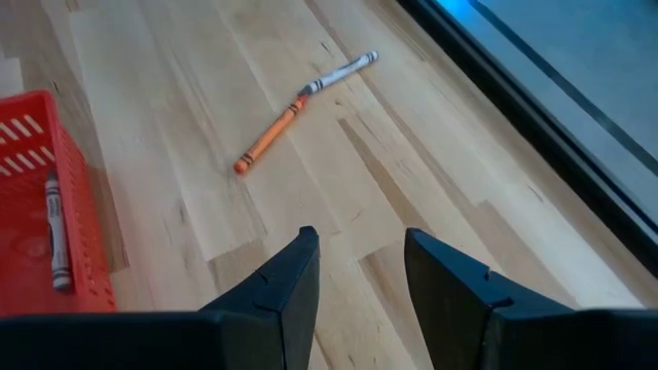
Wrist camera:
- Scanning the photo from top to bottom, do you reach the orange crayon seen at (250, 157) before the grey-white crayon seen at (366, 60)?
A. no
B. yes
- A
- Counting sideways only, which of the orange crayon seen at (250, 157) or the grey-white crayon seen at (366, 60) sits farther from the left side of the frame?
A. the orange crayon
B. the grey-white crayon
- B
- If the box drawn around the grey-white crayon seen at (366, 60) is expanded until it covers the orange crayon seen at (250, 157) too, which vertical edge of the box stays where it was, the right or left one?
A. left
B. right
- B
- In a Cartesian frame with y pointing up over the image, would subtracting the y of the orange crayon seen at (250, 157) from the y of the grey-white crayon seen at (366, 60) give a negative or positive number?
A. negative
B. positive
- B
